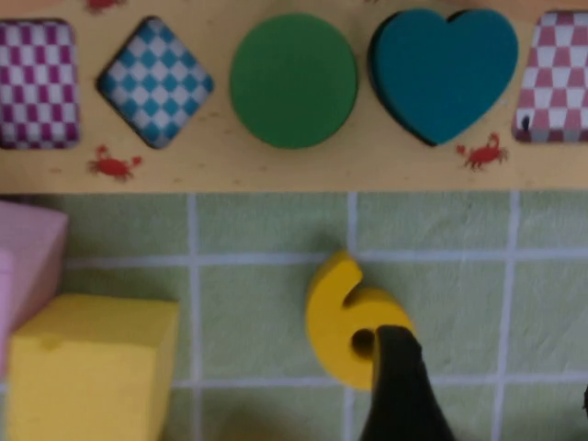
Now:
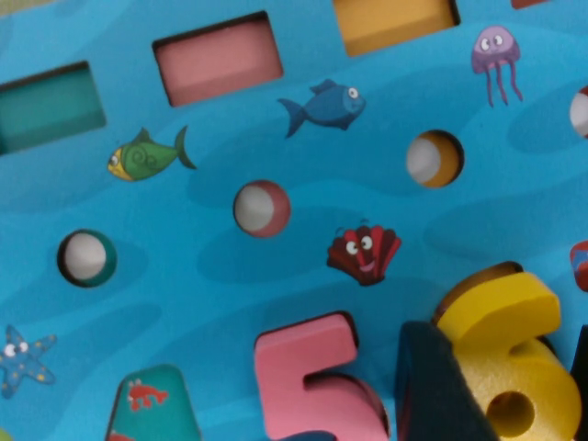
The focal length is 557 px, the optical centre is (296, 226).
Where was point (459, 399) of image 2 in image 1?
on the gripper
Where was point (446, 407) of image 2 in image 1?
on the gripper
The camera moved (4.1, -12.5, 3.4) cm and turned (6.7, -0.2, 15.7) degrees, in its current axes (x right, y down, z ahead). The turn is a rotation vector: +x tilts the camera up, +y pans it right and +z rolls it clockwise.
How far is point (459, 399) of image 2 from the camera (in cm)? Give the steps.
Match in image 1: it moves with the camera, so can't triangulate
Depth ≈ 8.3 cm
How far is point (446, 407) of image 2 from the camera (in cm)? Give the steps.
Match in image 1: it moves with the camera, so can't triangulate
Depth ≈ 8.1 cm
